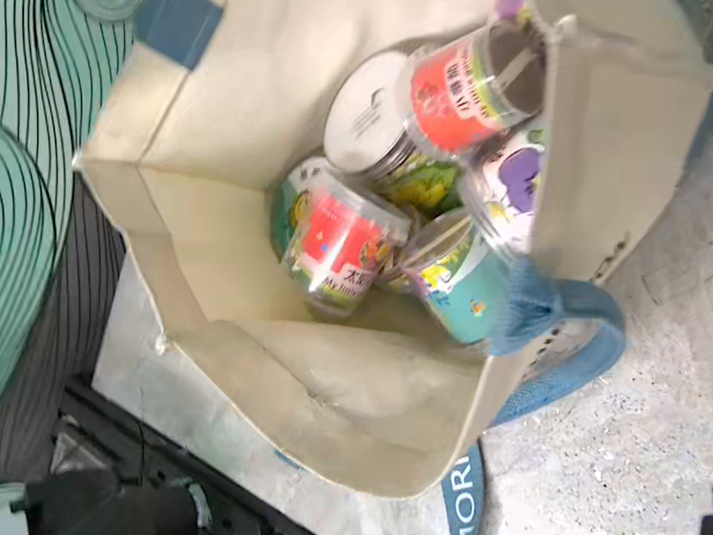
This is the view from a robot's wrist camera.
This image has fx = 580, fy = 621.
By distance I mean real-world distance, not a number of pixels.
Q1. how far the spot at pixel (102,388) from the spot at pixel (348,519)
Use a full sentence.
A1. The straight-line distance between the spot at pixel (102,388) and the spot at pixel (348,519) is 39.6cm.

Q2. Which is nearer in depth, the spot at pixel (477,404) or the spot at pixel (348,519)? Use a full sentence.
A2. Between the spot at pixel (348,519) and the spot at pixel (477,404), the nearer to the camera turns out to be the spot at pixel (477,404).

Q3. The spot at pixel (102,388) is further than the spot at pixel (358,487) by how much? Use a full sentence.
A3. The camera's distance to the spot at pixel (102,388) is greater than its distance to the spot at pixel (358,487) by 46.6cm.

Q4. How far does the spot at pixel (642,350) lie from the point of view of this shot? Use a full sentence.
A4. The picture puts the spot at pixel (642,350) at a depth of 34.5cm.

Q5. Camera-to-spot at pixel (667,358) range? Use a full sentence.
A5. The distance between the lens and the spot at pixel (667,358) is 33.5cm.

